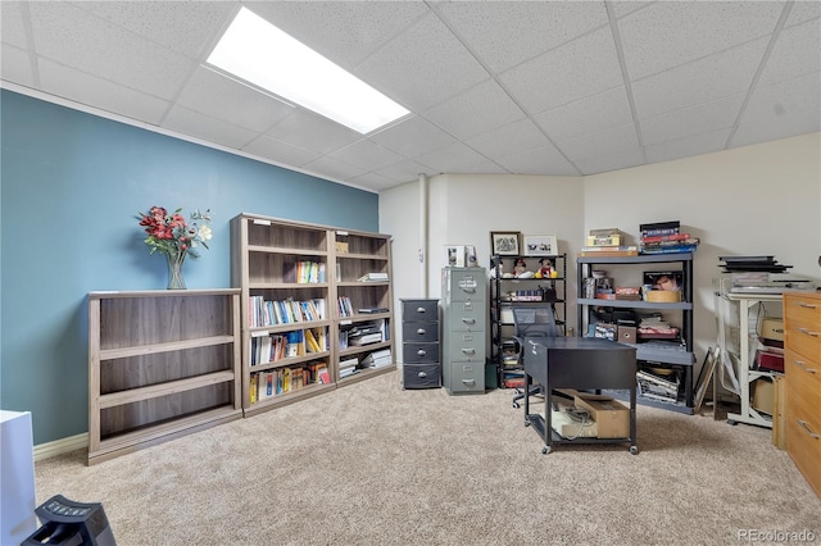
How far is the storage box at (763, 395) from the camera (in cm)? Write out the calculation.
Edges: (764, 378), (763, 413)
True size: about 26.8 cm
Apparent size = sqrt((764 - 763)^2 + (413 - 378)^2) = 35 px
Focal length: about 300 px
Depth = focal length * true size / apparent size = 300 * 26.8 / 35 = 229.7 cm
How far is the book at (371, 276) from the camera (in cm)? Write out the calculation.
Edges: (357, 279), (388, 278)
True size: about 39.7 cm
Apparent size = sqrt((388 - 357)^2 + (279 - 278)^2) = 31 px
Depth = focal length * true size / apparent size = 300 * 39.7 / 31 = 384.2 cm
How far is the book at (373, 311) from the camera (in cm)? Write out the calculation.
Edges: (358, 311), (389, 309)
True size: about 39.1 cm
Apparent size = sqrt((389 - 358)^2 + (311 - 309)^2) = 31 px
Depth = focal length * true size / apparent size = 300 * 39.1 / 31 = 378.4 cm
